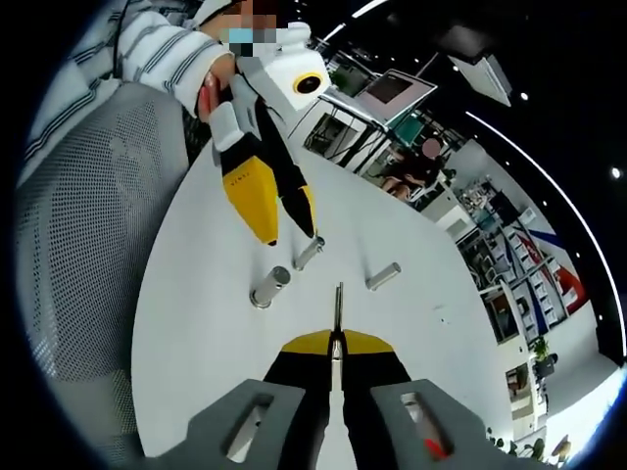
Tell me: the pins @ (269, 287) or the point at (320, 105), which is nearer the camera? The pins @ (269, 287).
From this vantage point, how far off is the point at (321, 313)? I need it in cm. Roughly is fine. 26 cm.
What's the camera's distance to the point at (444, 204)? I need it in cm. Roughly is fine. 308 cm.
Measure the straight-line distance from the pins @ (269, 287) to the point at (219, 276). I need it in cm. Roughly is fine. 7 cm.
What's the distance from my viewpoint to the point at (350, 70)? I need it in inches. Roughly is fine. 145 in.
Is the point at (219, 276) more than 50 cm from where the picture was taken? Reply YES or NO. NO.
